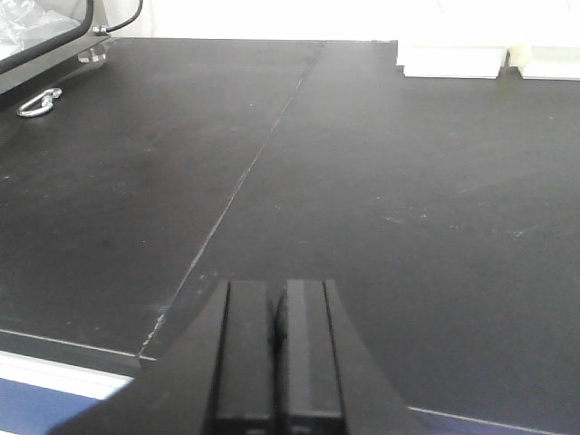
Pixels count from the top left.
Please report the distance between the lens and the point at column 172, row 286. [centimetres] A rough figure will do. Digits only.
33
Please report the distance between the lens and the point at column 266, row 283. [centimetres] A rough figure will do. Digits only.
33
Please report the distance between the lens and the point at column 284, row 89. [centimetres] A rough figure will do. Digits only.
67
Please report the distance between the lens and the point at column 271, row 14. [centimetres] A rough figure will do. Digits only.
87
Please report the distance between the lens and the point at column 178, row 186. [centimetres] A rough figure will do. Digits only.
45
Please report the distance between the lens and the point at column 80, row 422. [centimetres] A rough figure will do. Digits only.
6
